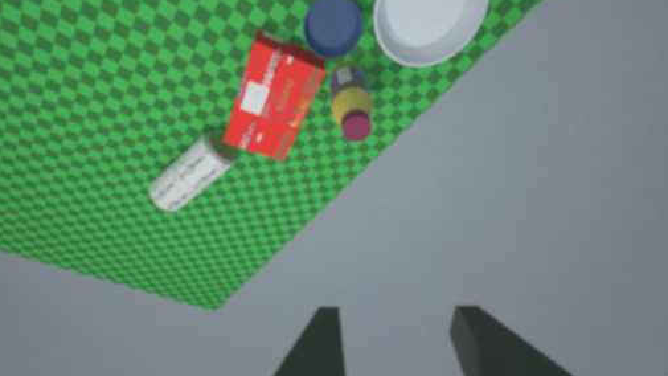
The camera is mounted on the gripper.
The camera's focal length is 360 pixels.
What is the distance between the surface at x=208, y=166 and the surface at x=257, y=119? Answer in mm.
89

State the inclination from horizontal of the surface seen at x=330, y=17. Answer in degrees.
0

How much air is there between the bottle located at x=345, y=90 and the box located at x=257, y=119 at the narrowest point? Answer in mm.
14

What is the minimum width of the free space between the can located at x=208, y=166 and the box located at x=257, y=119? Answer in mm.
12

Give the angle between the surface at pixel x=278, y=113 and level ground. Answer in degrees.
0

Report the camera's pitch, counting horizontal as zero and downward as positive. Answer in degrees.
47

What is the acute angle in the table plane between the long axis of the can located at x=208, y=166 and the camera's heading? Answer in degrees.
55

